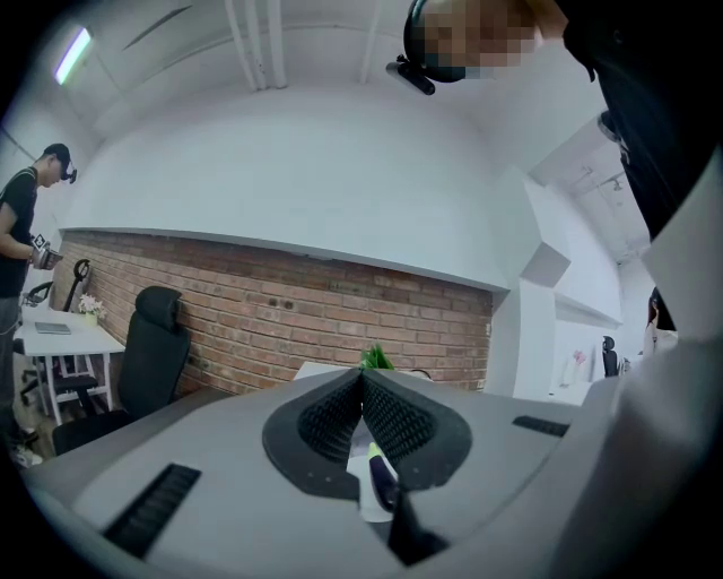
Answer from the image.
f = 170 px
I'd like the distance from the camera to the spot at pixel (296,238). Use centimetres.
59.7

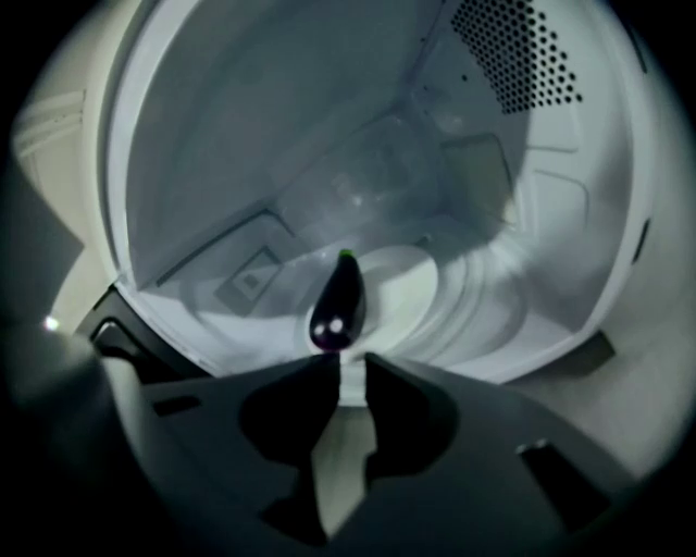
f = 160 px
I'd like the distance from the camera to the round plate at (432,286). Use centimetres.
13.5

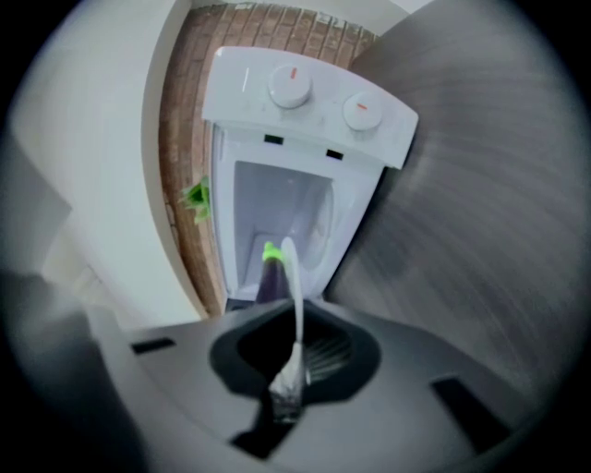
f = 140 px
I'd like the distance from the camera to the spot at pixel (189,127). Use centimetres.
36.6

